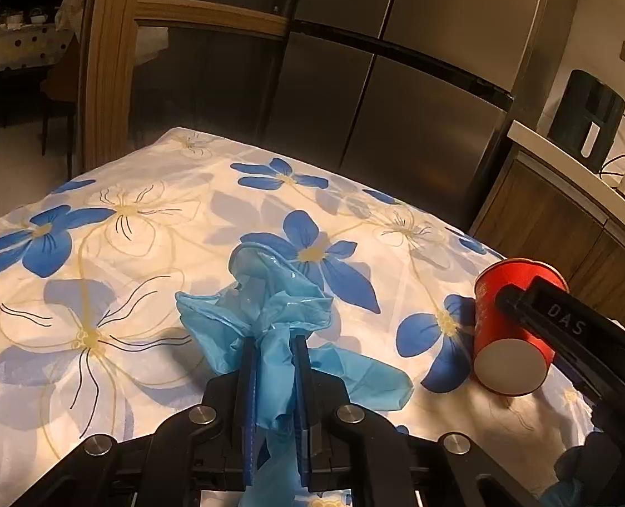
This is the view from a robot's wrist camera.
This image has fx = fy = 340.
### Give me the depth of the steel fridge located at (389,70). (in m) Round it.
About 0.76 meters from the camera.

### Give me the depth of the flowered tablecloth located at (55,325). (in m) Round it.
About 0.12 meters from the camera.

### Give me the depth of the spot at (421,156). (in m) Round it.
About 0.78 meters from the camera.

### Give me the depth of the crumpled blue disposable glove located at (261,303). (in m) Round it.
About 0.13 meters from the camera.

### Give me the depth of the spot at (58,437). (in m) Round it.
About 0.09 meters from the camera.

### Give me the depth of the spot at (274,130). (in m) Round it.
About 1.09 meters from the camera.

